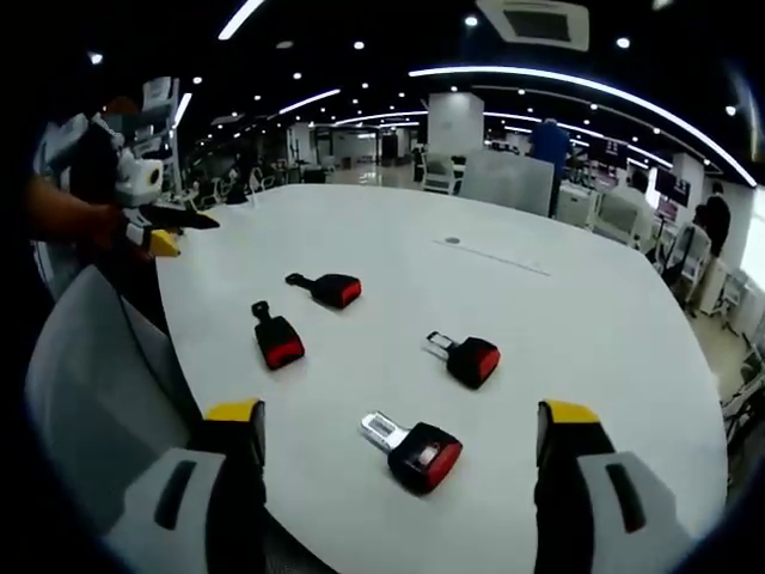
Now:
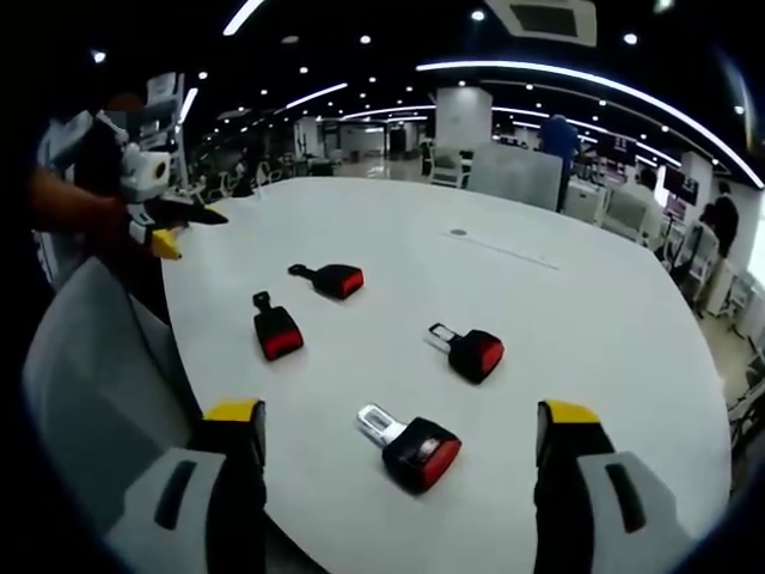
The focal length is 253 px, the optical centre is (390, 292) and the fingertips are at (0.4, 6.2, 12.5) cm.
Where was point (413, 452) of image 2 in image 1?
[417, 456]
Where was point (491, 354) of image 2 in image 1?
[488, 360]
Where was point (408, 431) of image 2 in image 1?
[411, 436]
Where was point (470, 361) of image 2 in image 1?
[467, 367]
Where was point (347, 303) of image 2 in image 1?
[345, 312]
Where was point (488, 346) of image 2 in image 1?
[485, 353]
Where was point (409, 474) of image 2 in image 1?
[413, 476]
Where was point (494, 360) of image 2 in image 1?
[491, 366]
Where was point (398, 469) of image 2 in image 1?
[403, 472]
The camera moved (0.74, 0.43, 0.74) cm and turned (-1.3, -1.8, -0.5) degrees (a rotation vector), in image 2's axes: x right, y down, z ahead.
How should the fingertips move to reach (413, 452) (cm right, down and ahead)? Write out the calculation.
Match in image 1: (417, 456)
Lens distortion: large, but it mostly cancels out here
Corrected for the turn = (417, 456) rotated by (1.3, 1.8, 0.5) degrees = (423, 449)
Parallax in x = 423 - 413 = 10 px
Pixels from centre = 423 - 390 = 33 px
Depth = (focal length * move right - pixels from centre * move ahead) / parallax = (253 * 0.74 - 33 * 0.74) / 10 = (187.22 - 24.42) / 10 = 162.8 / 10 = 16.3 cm
Right of the camera: about 1.8 cm
Down from the camera: about 12.1 cm
From the fingertips = (right, down, depth) - fingertips = (1.8, 12.1, 16.3) - (0.4, 6.2, 12.5) = (1.4, 5.9, 3.8) cm
If I closed now, would that point be between the fingertips? no
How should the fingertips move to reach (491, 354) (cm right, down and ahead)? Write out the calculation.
Match in image 1: (488, 360)
Lens distortion: small
Corrected for the turn = (488, 360) rotated by (1.3, 1.8, 0.5) degrees = (496, 356)
Parallax in x = 496 - 491 = 5 px, too small to triangulate
Estimated depth: about 23.6 cm
Right of the camera: about 10.3 cm
Down from the camera: about 6.3 cm
From the fingertips = (right, down, depth) - fingertips = (10.3, 6.3, 23.6) - (0.4, 6.2, 12.5) = (9.9, 0.1, 11.1) cm
If I closed now, would that point be between the fingertips? no
